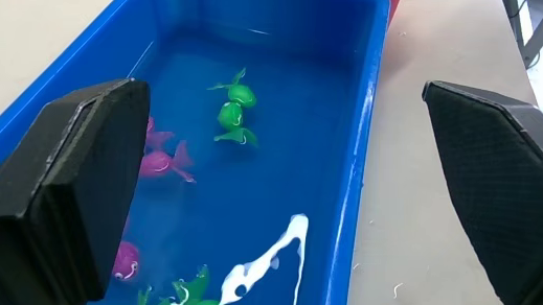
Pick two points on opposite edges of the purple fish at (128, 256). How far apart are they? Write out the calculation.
Actual span ~ 2.0 cm
Edges: (122, 279), (132, 244)
Apparent span = sqrt((132 - 122)**2 + (279 - 244)**2) = 36 px
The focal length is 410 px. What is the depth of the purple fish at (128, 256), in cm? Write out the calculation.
Distance from the camera = focal length * actual span / apparent span = 410 * 2.0 / 36 = 22.8 cm
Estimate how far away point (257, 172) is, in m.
0.271
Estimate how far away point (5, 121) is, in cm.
21.6
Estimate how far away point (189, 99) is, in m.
0.320
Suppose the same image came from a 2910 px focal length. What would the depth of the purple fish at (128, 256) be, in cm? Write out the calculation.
Distance from the camera = focal length * actual span / apparent span = 2910 * 2.0 / 36 = 161.7 cm
